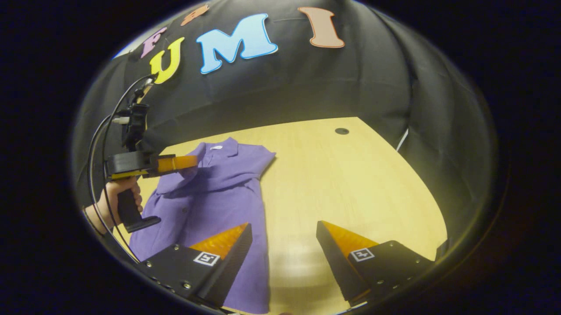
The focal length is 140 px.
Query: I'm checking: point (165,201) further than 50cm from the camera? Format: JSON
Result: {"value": false}
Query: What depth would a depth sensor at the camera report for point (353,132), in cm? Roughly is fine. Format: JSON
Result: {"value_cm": 46}
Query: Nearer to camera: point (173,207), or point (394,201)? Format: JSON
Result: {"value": "point (394,201)"}
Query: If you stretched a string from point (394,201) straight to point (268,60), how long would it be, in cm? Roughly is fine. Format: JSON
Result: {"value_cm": 63}
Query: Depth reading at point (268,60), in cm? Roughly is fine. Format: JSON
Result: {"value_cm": 40}
